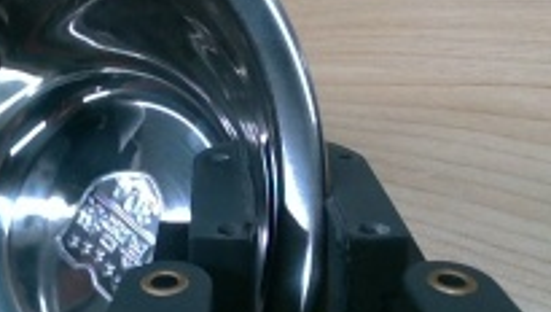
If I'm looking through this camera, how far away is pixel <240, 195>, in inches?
3
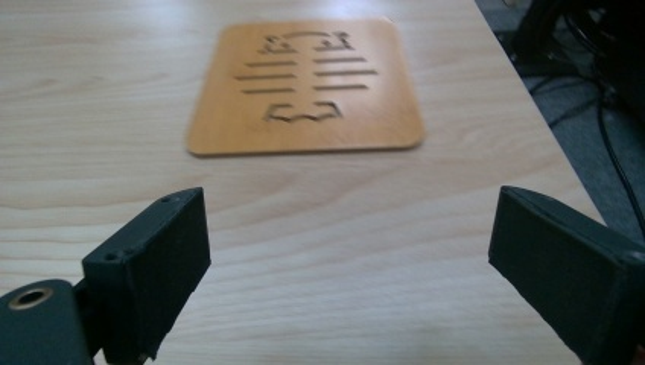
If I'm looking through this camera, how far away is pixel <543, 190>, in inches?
7
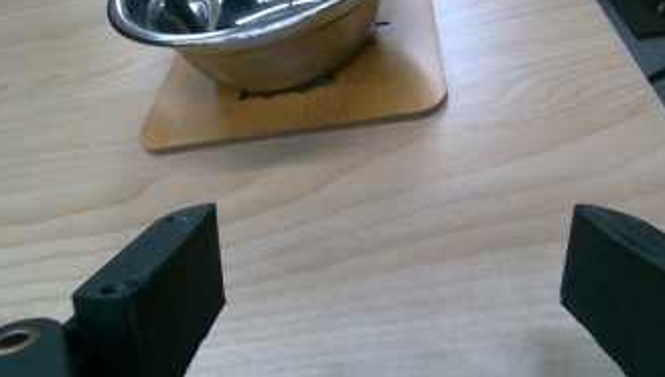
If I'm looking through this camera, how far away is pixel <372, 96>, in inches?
7
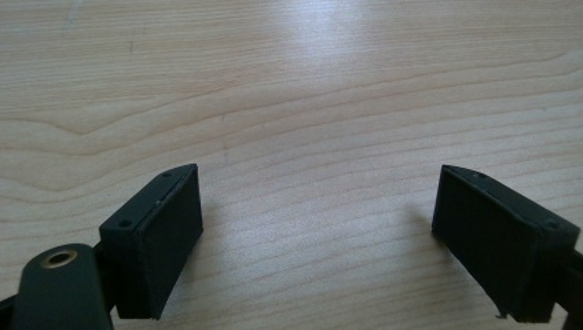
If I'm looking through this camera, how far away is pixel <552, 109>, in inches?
5
